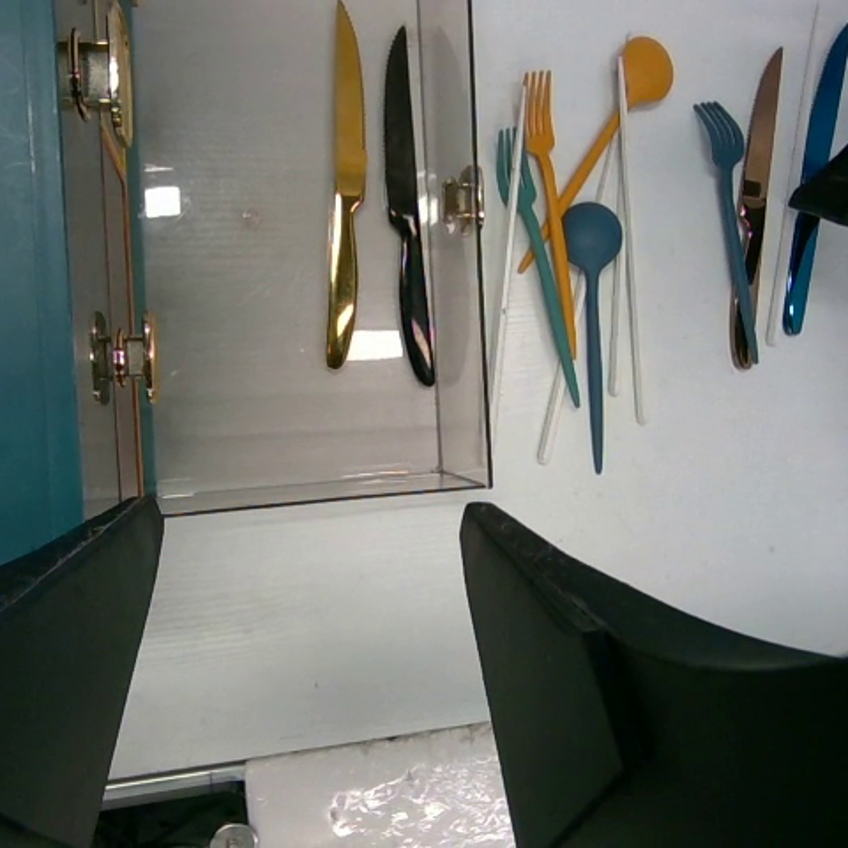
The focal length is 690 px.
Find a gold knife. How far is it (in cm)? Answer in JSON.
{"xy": [348, 66], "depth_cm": 41.0}
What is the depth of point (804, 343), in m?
0.48
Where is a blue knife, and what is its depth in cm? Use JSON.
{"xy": [827, 98], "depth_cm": 46.7}
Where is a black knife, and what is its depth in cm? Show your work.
Position in the image: (400, 105)
Opposite edges: (390, 49), (420, 382)
Size in pixels = sqrt((420 - 390)^2 + (382 - 49)^2) = 334 px
Real size: about 20.2 cm
Distance = focal length * real size / size in pixels = 690 * 20.2 / 334 = 41.7 cm
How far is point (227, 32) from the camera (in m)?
0.40
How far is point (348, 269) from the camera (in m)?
0.42
